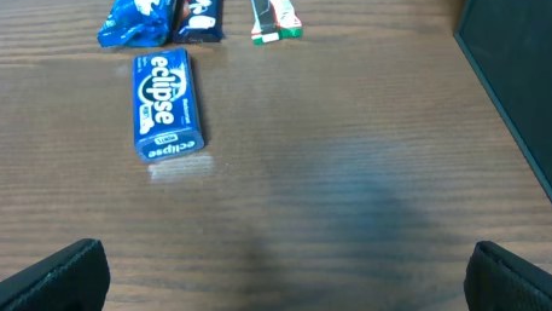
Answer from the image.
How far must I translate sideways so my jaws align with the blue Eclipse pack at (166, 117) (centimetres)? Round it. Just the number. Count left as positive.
7
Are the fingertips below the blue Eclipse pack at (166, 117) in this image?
yes
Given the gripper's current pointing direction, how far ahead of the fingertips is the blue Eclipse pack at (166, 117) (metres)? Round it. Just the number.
0.14
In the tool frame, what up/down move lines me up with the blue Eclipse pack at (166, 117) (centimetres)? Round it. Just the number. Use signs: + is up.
-3
